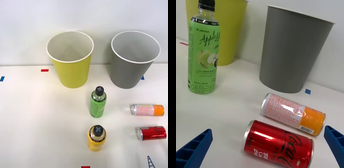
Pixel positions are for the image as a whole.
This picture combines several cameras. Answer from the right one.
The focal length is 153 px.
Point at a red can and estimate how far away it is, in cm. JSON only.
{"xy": [278, 146], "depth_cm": 22.3}
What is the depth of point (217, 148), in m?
0.247
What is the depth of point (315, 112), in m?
0.317
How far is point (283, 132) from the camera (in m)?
0.239
